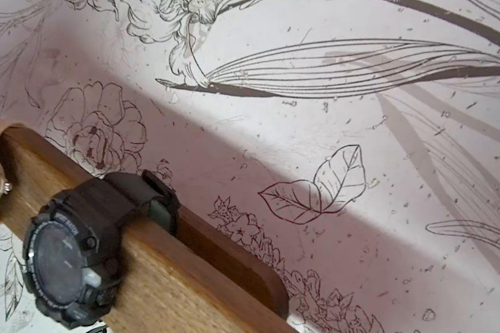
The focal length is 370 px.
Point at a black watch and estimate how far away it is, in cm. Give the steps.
Position in the image: (74, 272)
Opposite edges: (49, 201), (120, 262)
Span in the image = √((120 − 49)² + (262 − 201)²) = 94 px
Real span ≈ 4.1 cm
Distance from the camera = focal length × real span ÷ span in the image = 370 × 4.1 ÷ 94 = 16.1 cm
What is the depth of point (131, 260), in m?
0.17
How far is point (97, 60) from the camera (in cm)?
31.0
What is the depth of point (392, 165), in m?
0.21
